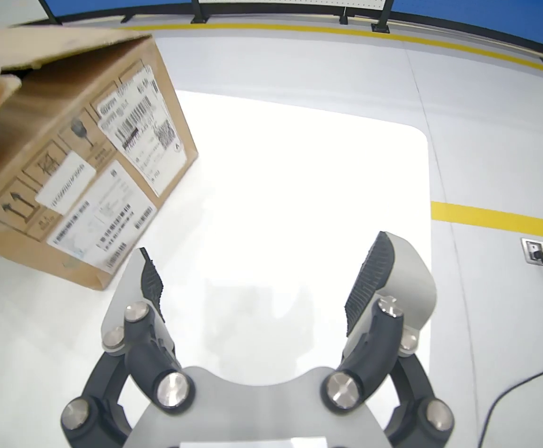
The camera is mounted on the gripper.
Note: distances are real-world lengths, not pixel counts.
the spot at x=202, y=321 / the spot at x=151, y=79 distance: 26 cm
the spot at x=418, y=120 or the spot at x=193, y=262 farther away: the spot at x=418, y=120
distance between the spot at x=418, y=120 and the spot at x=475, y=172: 42 cm
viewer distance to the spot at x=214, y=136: 36 cm
